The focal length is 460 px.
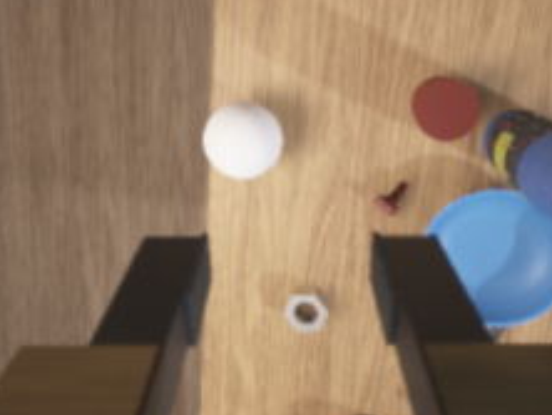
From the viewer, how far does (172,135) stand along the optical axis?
1370 mm

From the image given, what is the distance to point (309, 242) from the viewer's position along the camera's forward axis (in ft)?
1.25

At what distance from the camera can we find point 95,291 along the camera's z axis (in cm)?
162.6

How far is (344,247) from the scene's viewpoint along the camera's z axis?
37.6 cm

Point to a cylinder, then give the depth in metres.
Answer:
(446, 108), 0.284 metres

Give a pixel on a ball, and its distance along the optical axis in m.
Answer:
(242, 140), 0.305 m

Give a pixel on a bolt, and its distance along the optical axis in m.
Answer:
(391, 200), 0.342 m

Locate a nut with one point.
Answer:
(299, 314)

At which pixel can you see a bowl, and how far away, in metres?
(508,254), 0.346 metres

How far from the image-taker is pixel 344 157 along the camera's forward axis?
0.35 metres

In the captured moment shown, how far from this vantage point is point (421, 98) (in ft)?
0.94
